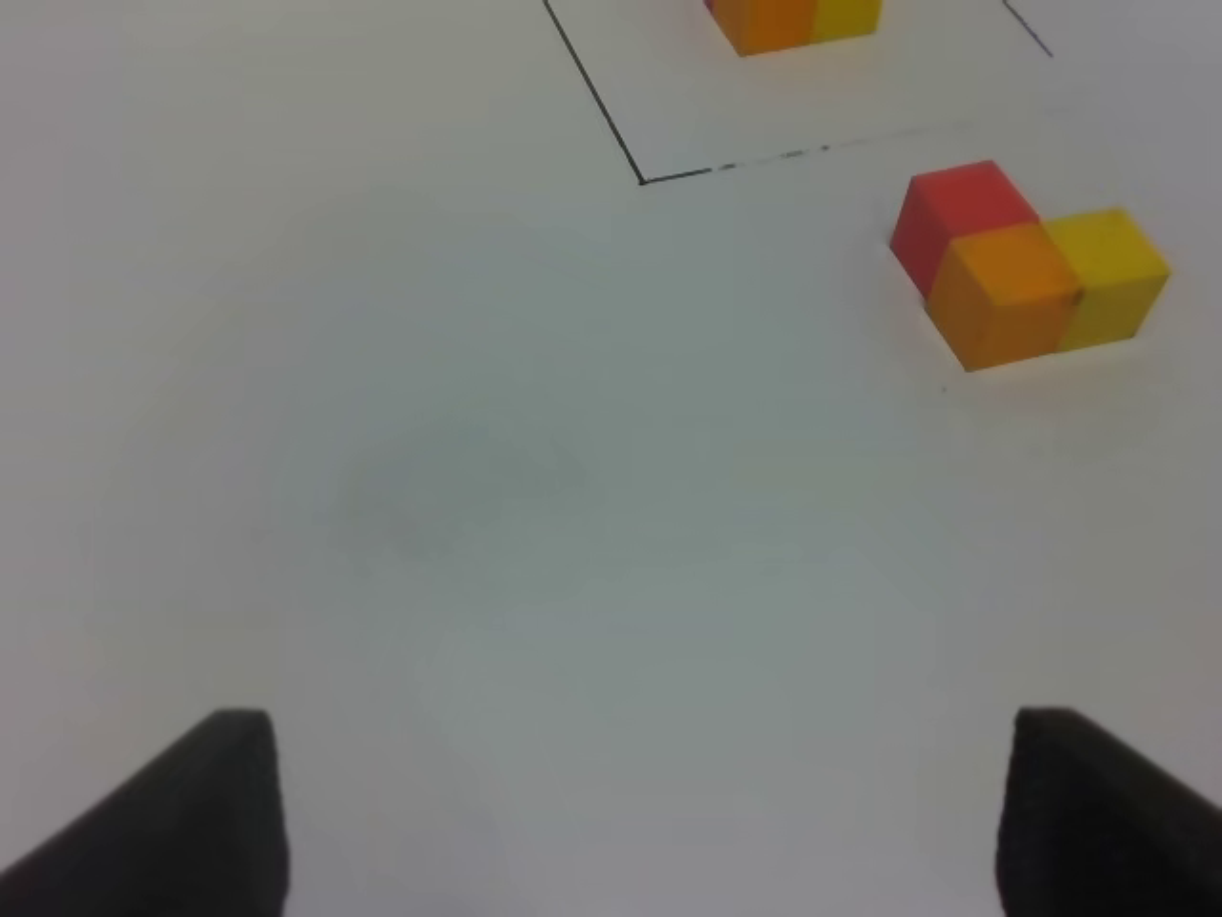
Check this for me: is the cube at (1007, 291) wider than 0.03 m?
Yes.
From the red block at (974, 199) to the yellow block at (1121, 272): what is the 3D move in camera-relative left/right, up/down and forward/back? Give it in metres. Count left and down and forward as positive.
(-0.048, +0.035, -0.028)
